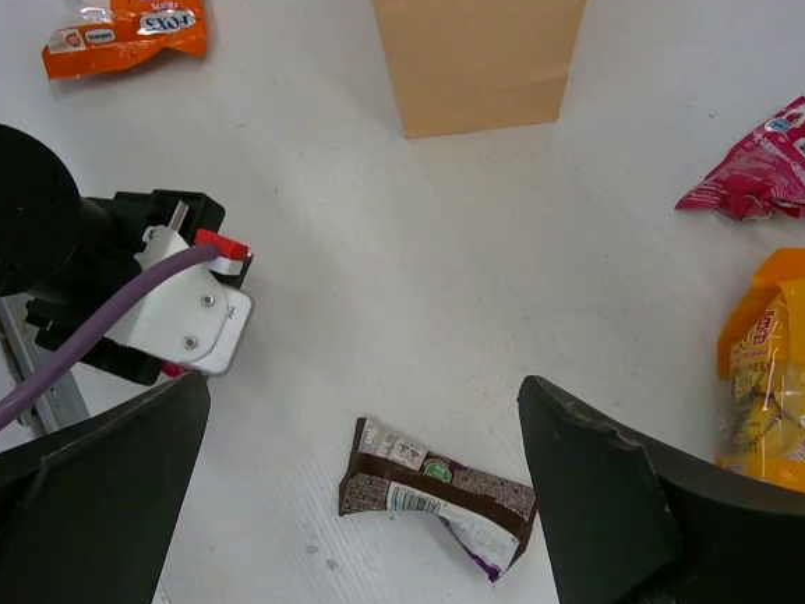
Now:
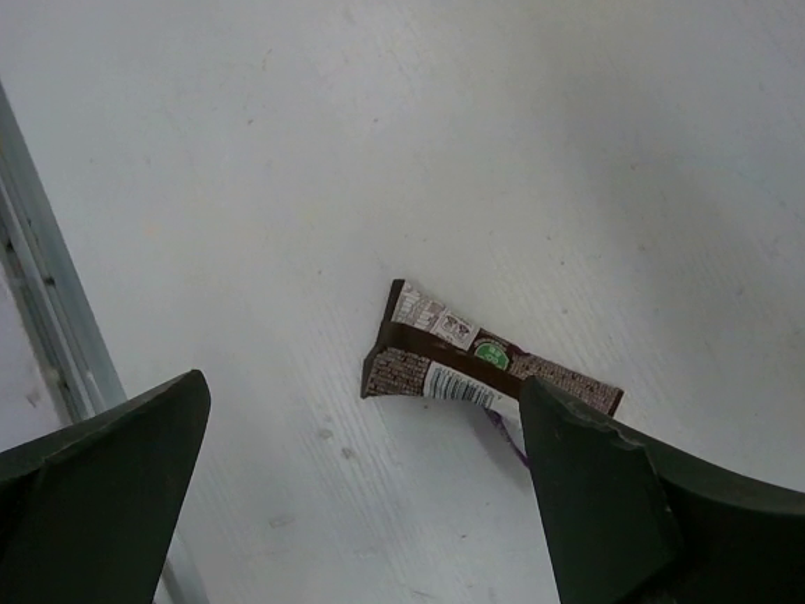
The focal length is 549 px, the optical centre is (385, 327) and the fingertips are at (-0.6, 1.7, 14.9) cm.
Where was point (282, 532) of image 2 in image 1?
out of view
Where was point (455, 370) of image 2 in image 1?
[410, 487]
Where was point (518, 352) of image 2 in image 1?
[458, 467]
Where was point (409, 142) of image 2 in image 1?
[361, 311]
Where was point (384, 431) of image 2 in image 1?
[360, 543]
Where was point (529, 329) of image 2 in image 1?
[465, 448]
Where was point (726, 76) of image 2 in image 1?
[582, 249]
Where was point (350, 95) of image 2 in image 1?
[314, 279]
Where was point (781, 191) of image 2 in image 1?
[634, 328]
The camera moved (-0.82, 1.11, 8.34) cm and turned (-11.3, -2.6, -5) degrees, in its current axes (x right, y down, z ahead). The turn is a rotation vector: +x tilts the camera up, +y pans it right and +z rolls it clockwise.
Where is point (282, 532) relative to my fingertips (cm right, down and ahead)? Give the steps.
Match in image 1: out of view, so can't triangulate
Depth ≈ 28.7 cm
Right of the camera = (x - centre x) × depth / focal length = (282 - 385) × 28.7 / 549 = -5.4 cm
Down from the camera = (y - centre y) × depth / focal length = (532 - 327) × 28.7 / 549 = 10.7 cm
From the fingertips = (right, down, depth) - fingertips = (-5.4, 10.7, 28.7) - (-0.6, 1.7, 14.9) = (-4.8, 9.0, 13.8) cm
Is that point where the fingertips would close? no
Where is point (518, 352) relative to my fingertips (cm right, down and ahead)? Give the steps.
Match in image 1: (458, 467)
Lens distortion: small
Corrected for the turn = (458, 467) rotated by (11.3, 2.6, 5) degrees = (473, 363)
Shift in x = 473 - 518 = -45 px
Pixels from centre = 473 - 385 = 88 px
Depth = (focal length × move right - pixels from centre × move ahead) / shift = (549 × (-0.82) - 88 × 8.34) / (-45) = (-450.18 - 733.92) / (-45) = -1184.1 / (-45) = 26.3 cm
Right of the camera = (x - centre x) × depth / focal length = (518 - 385) × 26.3 / 549 = 6.4 cm
Down from the camera = (y - centre y) × depth / focal length = (352 - 327) × 26.3 / 549 = 1.2 cm
From the fingertips = (right, down, depth) - fingertips = (6.4, 1.2, 26.3) - (-0.6, 1.7, 14.9) = (7.0, -0.5, 11.4) cm
Is that point where the fingertips would close? no
